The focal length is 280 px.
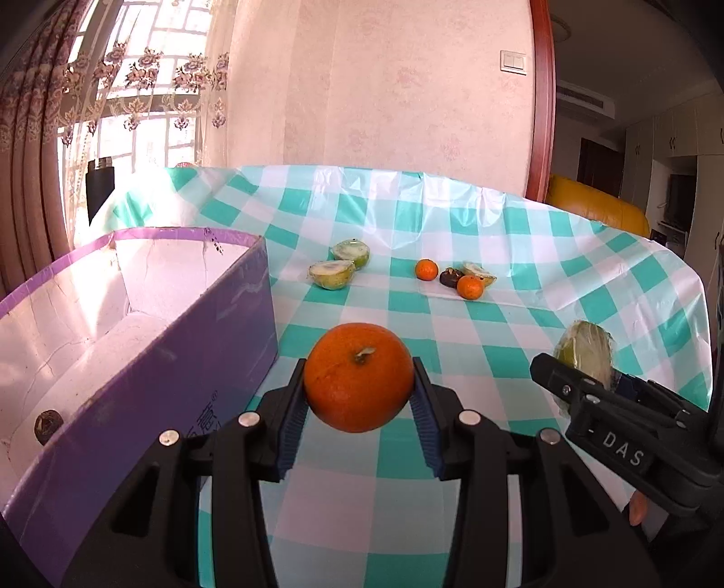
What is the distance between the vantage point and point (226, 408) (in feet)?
0.543

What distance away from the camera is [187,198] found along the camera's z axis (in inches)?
14.06

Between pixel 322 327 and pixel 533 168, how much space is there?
2.664 ft

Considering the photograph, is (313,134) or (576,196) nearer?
(313,134)

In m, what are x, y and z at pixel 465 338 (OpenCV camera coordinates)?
(0.124, 0.049, 0.315)

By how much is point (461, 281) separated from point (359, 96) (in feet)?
2.916

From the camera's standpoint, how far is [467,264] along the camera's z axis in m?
0.445

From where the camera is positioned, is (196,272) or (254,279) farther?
(196,272)

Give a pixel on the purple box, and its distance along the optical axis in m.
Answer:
[149, 389], 0.089 m

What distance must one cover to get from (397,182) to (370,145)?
56.2 centimetres

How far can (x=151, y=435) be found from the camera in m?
0.088

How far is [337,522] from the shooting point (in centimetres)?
13.0

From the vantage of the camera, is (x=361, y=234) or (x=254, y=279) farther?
(x=361, y=234)

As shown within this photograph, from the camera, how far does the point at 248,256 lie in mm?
179

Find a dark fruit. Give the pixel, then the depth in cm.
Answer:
(451, 277), 43.5 cm

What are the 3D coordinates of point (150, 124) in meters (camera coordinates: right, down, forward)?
(-0.844, -0.694, 0.709)

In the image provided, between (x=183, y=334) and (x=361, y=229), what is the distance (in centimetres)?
43.6

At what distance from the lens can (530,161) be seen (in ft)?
2.257

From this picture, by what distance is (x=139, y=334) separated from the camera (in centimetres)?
25.8
